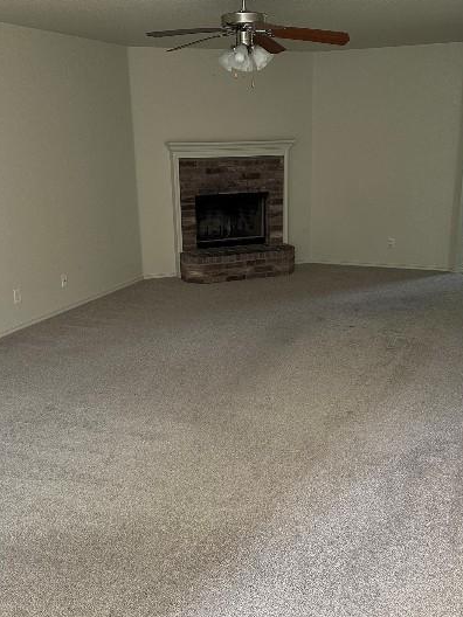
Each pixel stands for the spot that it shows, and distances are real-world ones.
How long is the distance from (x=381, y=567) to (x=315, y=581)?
0.26 m

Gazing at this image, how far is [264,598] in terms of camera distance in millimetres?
2149

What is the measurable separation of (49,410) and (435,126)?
488 centimetres

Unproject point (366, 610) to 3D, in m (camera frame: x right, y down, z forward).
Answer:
(0.45, 1.01, 2.09)

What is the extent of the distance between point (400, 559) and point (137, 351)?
2.66 metres

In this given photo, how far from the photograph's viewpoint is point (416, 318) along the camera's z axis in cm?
514

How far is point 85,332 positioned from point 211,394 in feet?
5.24

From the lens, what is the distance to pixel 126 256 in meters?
6.44

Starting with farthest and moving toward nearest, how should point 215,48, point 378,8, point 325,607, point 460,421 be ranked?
point 215,48
point 378,8
point 460,421
point 325,607

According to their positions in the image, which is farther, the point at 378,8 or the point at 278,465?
the point at 378,8

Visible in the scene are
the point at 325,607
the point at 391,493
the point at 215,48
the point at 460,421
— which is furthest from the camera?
the point at 215,48

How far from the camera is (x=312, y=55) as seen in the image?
6.73m

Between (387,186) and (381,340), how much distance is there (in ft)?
8.88

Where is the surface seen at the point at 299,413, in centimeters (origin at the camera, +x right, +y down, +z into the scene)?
(39, 59, 354)

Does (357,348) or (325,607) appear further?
(357,348)

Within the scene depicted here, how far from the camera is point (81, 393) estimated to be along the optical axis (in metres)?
3.85

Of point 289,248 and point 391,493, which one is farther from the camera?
point 289,248

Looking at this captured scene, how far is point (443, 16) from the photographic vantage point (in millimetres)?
4595

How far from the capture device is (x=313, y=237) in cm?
732

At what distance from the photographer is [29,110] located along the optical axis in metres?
4.99

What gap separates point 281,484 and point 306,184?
4.83 m

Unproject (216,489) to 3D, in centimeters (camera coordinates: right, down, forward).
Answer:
(-7, 81, 281)

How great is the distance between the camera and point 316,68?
267 inches
